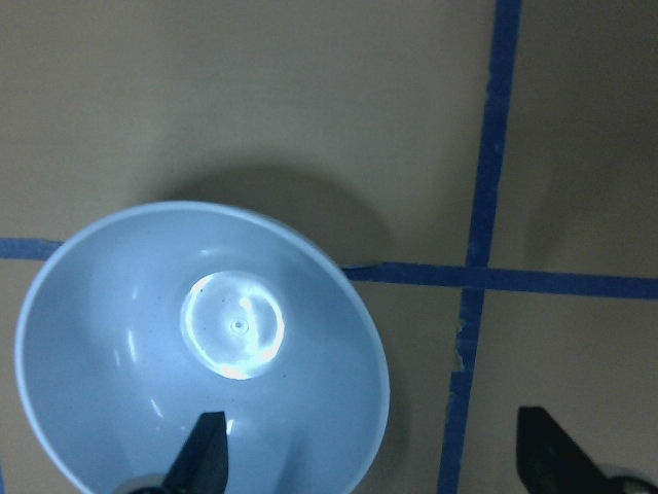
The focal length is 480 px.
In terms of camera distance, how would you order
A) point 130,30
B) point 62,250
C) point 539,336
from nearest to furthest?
point 62,250
point 130,30
point 539,336

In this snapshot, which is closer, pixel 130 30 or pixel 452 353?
pixel 130 30

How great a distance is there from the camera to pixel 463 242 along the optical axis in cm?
20.5

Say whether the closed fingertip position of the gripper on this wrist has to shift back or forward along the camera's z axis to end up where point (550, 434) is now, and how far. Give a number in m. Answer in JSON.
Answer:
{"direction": "back", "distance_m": 0.042}

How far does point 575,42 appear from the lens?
18.3 cm

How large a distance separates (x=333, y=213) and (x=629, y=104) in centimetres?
12.5

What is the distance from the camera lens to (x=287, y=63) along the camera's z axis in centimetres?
19.2

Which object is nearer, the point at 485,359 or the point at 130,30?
the point at 130,30

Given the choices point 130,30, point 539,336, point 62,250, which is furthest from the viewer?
point 539,336

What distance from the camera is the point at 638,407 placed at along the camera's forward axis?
0.718 feet

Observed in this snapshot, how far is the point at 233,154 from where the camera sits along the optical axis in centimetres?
20.2

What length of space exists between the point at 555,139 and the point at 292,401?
0.516 ft

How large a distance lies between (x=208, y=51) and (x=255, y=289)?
0.101 metres

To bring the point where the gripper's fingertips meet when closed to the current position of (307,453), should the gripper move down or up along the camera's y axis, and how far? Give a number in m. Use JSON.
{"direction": "down", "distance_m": 0.028}

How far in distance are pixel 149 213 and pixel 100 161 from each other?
0.065 metres

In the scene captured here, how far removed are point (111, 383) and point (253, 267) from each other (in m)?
0.079

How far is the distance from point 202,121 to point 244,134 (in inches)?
0.73

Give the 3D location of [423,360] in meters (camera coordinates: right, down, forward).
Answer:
(0.042, 0.051, 0.220)

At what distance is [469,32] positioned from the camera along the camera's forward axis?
185 millimetres

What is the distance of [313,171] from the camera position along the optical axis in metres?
0.202

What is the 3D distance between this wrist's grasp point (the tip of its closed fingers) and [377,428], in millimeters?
13

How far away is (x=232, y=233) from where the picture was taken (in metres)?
0.187

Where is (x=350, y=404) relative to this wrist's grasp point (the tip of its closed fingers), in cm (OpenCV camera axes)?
(-0.5, 0.4, 2.9)

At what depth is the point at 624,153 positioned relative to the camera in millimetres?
192

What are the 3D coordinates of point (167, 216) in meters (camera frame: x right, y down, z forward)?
(-0.058, -0.011, 0.167)

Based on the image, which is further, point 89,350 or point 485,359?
point 485,359

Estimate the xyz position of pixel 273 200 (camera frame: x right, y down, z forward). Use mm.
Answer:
(-25, -21, 206)
